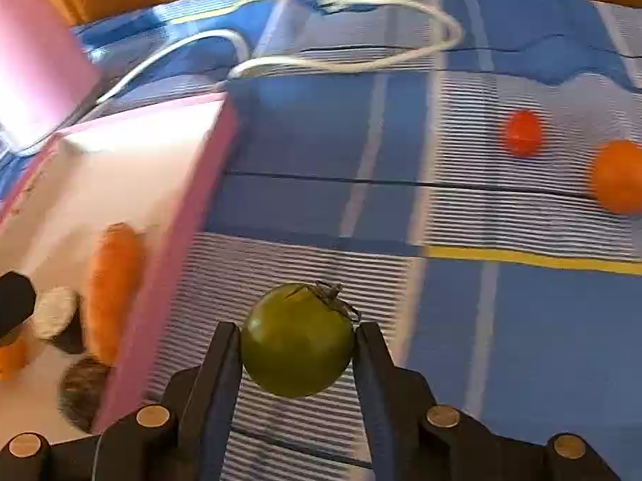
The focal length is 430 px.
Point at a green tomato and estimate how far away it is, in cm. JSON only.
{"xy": [296, 347], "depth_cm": 10.6}
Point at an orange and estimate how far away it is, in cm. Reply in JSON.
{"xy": [623, 182], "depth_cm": 17.0}
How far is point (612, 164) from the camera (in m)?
0.175
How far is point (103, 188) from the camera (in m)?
0.321
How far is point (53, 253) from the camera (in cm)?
28.6
